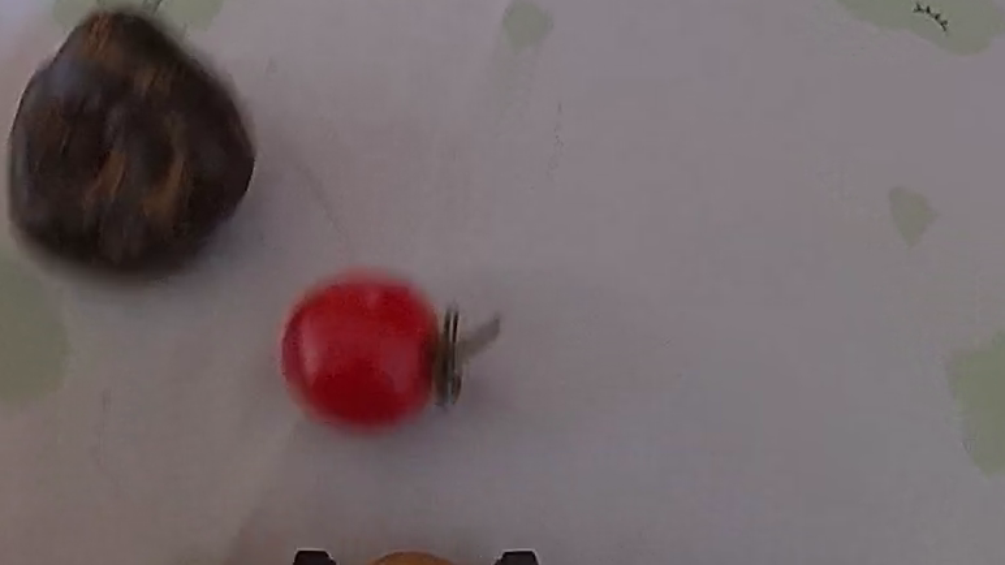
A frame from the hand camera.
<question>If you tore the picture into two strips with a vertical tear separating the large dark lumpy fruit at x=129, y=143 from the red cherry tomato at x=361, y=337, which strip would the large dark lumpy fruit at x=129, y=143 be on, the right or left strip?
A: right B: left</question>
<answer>B</answer>
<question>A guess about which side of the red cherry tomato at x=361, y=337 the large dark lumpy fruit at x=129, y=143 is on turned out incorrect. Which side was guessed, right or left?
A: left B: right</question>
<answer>B</answer>
